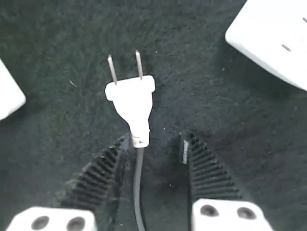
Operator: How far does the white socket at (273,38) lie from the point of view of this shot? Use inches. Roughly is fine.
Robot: 3in
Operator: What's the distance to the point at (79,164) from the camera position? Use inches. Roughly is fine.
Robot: 5in
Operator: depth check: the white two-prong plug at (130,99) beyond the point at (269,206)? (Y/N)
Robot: N
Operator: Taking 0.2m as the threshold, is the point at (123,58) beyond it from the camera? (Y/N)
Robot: N
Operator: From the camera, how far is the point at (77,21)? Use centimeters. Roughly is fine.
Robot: 10cm
